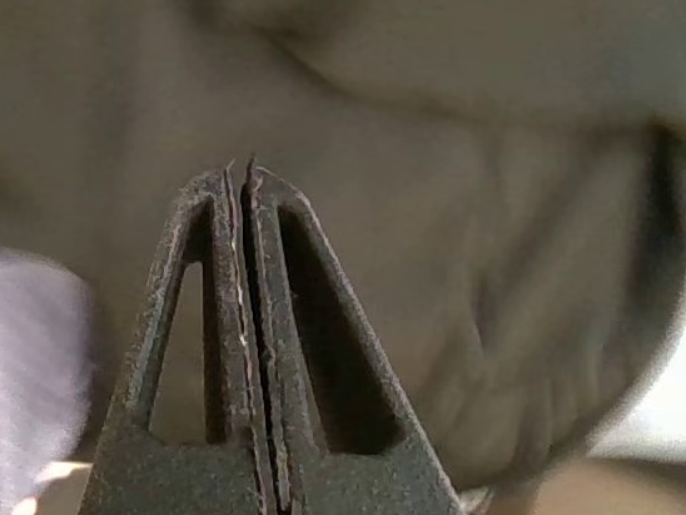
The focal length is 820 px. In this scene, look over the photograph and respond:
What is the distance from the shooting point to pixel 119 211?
0.277 meters

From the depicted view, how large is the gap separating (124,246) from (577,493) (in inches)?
50.43

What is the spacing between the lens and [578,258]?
1.829 feet

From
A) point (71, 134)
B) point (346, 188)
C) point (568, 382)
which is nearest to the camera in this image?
point (71, 134)

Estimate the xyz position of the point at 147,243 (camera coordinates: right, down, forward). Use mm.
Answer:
(-71, -5, 288)

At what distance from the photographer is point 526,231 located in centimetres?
50.5

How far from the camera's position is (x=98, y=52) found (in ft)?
0.849

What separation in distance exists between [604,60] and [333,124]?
0.823ft

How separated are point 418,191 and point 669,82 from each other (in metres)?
0.257

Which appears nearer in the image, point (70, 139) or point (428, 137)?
point (70, 139)

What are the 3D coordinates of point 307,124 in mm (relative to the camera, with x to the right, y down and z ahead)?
(-15, -54, 336)

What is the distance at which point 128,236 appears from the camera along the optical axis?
0.927ft

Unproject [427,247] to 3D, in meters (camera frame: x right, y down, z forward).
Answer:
(0.040, -0.005, 0.434)

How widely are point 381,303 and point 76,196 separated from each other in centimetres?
19.2

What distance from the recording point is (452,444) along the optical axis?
531 millimetres

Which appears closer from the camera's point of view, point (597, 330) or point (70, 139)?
point (70, 139)

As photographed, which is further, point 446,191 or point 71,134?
point 446,191

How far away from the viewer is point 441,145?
419mm

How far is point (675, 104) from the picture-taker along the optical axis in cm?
59.1

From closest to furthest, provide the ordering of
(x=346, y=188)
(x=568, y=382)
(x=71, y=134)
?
(x=71, y=134)
(x=346, y=188)
(x=568, y=382)

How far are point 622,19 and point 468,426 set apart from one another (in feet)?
0.886

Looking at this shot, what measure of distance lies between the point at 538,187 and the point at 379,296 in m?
0.145

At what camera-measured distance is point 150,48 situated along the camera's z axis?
10.62 inches
